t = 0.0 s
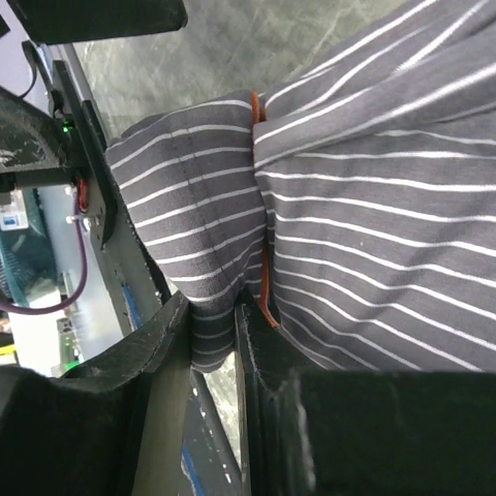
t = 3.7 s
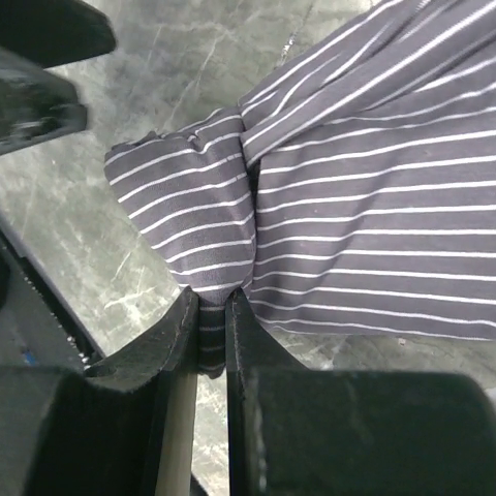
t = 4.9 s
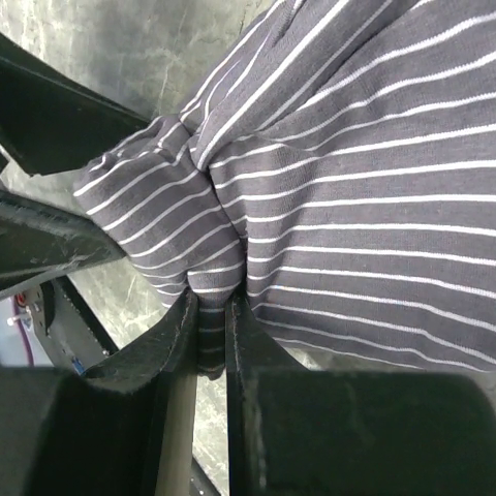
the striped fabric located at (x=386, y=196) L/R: right
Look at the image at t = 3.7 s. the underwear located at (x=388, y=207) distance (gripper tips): 0.07 m
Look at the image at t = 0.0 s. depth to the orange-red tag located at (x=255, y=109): 0.12 m
